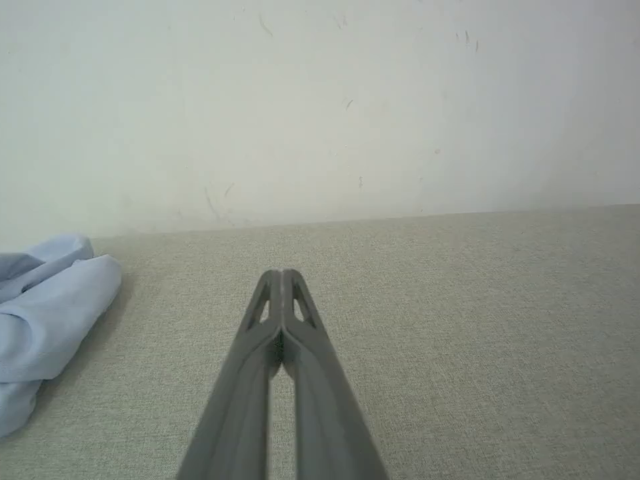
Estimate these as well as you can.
<question>What distance is the spot at (21, 438) from the camera at? I need it in cm.</question>
<answer>20.1</answer>
<question>please estimate depth for the spot at (131, 351)
I need it in cm.</question>
<answer>25.9</answer>
<question>The spot at (148, 340) — depth? I need it in cm.</question>
<answer>26.8</answer>
<question>Compute the norm of the vector from the spot at (165, 249) to the spot at (131, 351). I need it in cm.</question>
<answer>16.3</answer>
<question>Work out how far the spot at (102, 177) is from the camera's viewpoint. I need it in cm.</question>
<answer>52.1</answer>
<question>Does the gap between the lens and the spot at (474, 317) exceed 20cm?</question>
<answer>Yes</answer>
<question>Measured from the camera, is the spot at (165, 249) farther than the spot at (630, 146)?</question>
<answer>No</answer>
<question>Compute the norm of the vector from the spot at (148, 340) to the spot at (630, 146). I need it in cm.</question>
<answer>82.4</answer>
